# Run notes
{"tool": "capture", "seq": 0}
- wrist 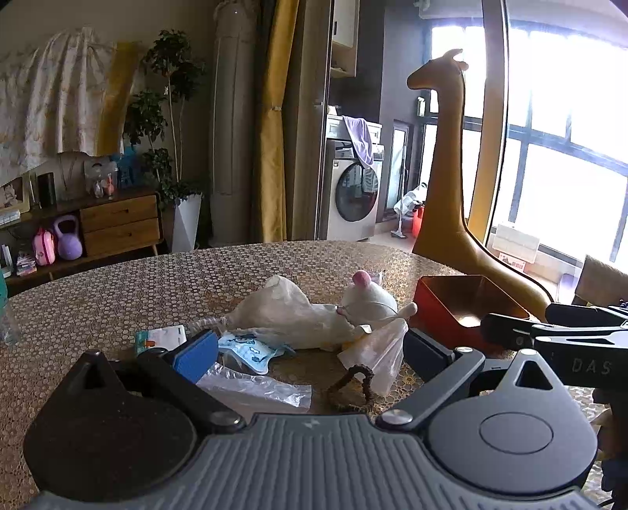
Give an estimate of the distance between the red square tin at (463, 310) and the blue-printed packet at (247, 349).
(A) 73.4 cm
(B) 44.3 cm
(B)
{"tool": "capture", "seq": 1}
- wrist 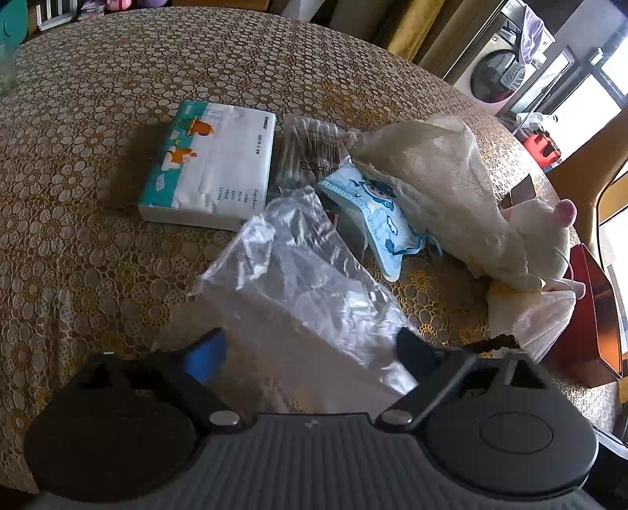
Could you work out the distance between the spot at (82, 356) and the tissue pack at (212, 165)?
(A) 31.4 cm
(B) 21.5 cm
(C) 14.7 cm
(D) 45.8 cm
(C)
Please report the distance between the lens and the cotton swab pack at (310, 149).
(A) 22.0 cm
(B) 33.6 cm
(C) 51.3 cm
(A)
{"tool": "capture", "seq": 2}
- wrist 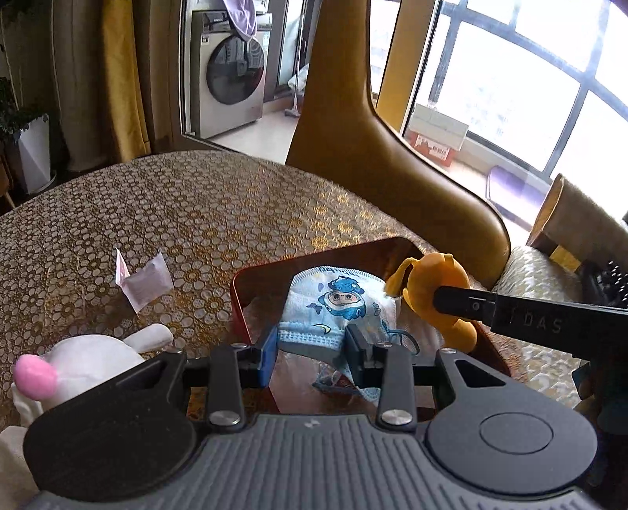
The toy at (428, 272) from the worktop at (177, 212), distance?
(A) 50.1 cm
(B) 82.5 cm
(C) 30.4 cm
(C)
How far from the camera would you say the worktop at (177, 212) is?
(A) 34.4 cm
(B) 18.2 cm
(A)
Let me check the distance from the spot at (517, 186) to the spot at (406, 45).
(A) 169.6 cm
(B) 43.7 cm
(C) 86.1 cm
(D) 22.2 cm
(A)
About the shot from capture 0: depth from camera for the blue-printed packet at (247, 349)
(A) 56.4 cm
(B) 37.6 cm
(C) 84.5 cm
(B)
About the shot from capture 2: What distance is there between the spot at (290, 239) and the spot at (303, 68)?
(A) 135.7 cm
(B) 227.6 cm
(B)
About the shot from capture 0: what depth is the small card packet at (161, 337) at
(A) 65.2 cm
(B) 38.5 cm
(B)
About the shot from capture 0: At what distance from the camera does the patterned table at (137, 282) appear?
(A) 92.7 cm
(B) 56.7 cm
(B)
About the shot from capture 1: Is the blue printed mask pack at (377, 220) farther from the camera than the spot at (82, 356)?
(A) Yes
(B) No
(A)
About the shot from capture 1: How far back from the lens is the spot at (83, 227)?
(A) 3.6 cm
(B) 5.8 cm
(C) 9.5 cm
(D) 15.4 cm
(D)
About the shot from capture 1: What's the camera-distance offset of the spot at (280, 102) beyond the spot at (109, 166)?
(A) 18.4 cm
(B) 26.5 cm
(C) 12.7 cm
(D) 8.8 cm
(D)
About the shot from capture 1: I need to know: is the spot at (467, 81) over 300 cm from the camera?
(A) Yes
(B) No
(B)
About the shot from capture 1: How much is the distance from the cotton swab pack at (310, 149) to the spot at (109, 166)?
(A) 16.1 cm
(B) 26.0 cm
(A)
